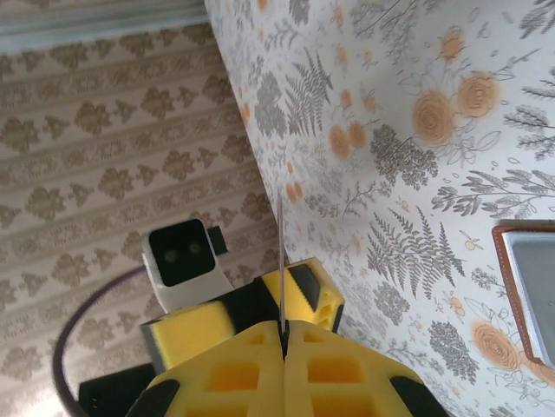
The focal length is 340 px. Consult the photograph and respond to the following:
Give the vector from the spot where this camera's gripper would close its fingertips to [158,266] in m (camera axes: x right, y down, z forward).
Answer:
(-0.083, 0.003, 0.134)

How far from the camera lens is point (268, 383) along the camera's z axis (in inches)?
2.46

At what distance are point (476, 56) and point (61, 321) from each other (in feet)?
2.626

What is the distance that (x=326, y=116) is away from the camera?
16.06 inches

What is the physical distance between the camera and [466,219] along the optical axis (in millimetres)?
264

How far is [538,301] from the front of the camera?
8.53 inches

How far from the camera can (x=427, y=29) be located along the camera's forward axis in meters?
0.240

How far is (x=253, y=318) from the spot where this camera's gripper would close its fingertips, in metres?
0.141

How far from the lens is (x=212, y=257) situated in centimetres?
24.7

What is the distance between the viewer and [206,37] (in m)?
0.773

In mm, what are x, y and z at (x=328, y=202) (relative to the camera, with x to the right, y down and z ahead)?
(68, -8, 480)

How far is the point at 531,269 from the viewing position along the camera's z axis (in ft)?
0.703

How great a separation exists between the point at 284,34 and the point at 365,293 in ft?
1.180

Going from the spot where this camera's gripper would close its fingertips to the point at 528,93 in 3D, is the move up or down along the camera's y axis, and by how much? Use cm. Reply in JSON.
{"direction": "up", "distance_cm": 10.2}

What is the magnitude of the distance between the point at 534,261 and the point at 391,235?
6.26 inches

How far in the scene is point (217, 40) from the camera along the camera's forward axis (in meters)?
0.713

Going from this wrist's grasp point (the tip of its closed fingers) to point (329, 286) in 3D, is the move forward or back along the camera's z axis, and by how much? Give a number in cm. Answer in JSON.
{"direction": "forward", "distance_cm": 9.3}

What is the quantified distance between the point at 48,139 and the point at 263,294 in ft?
2.176

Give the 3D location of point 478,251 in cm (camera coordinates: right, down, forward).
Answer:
(15.6, 3.4, 26.4)

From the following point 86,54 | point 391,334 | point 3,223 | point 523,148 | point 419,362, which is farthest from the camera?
point 86,54

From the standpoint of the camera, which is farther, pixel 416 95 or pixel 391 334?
pixel 391 334

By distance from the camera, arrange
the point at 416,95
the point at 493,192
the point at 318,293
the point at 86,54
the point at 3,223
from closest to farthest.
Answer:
the point at 318,293, the point at 493,192, the point at 416,95, the point at 3,223, the point at 86,54

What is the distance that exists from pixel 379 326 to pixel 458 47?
1.172 ft

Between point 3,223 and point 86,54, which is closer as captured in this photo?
point 3,223

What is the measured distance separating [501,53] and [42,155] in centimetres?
76.6

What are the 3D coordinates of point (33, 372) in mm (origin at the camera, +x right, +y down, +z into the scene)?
(-487, 323, 660)

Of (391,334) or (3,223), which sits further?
(3,223)
